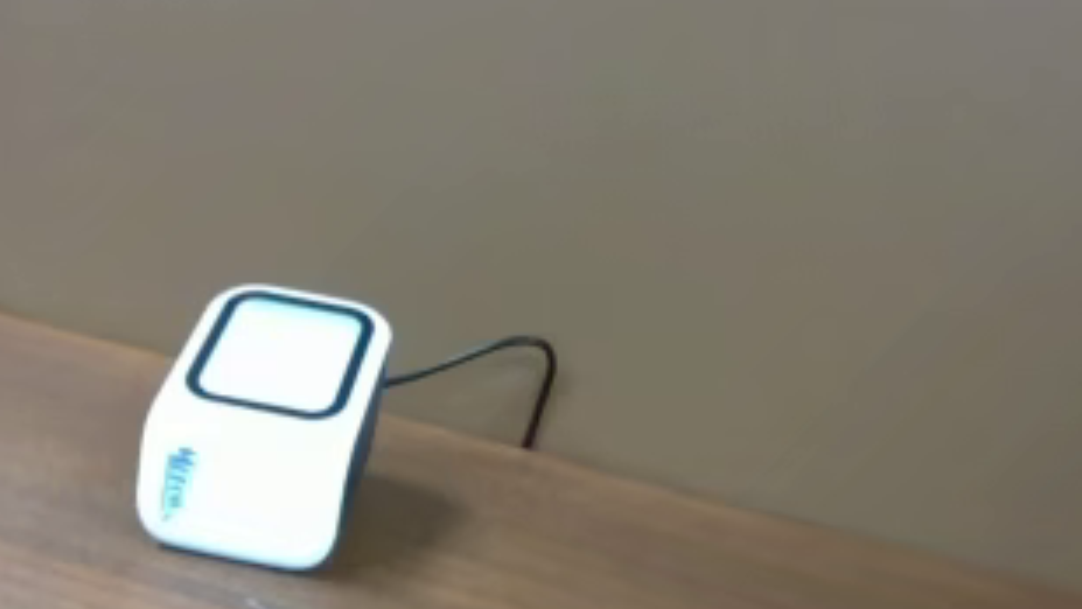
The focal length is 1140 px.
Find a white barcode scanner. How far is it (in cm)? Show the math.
Location: (264, 411)
Endpoints: (154, 400), (366, 447)
Size in the image = sqrt((366 - 154)**2 + (447 - 400)**2) = 217 px
True size ~ 9.4 cm
Depth = focal length * true size / size in the image = 1140 * 9.4 / 217 = 49.4 cm
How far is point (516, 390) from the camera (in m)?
0.650
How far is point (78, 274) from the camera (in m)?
0.701
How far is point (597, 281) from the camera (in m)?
0.613
